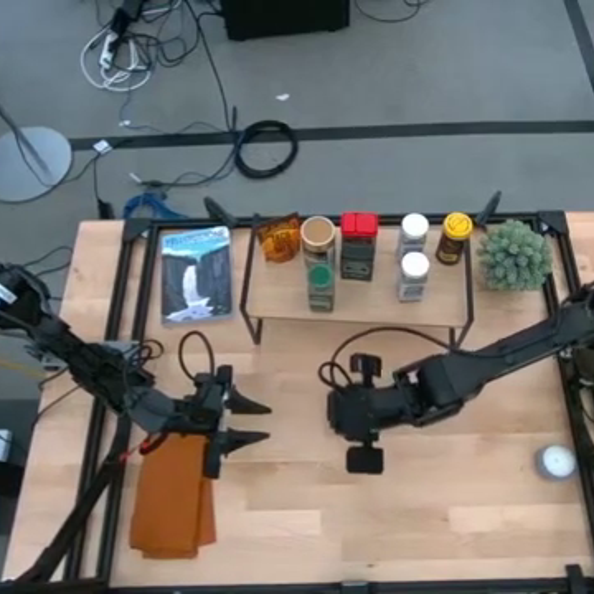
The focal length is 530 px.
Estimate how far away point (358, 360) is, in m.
0.837
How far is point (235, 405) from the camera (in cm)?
90.2
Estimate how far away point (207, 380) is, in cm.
83.5
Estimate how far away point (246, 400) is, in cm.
90.0
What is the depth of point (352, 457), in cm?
78.8
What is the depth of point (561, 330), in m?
0.653
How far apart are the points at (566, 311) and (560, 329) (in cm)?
2.4
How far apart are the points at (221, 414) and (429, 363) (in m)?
0.385
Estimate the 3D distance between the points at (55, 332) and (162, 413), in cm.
18.6
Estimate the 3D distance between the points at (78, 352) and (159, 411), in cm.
14.3
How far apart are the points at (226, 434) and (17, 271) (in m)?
0.382
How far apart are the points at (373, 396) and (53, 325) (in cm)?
44.4
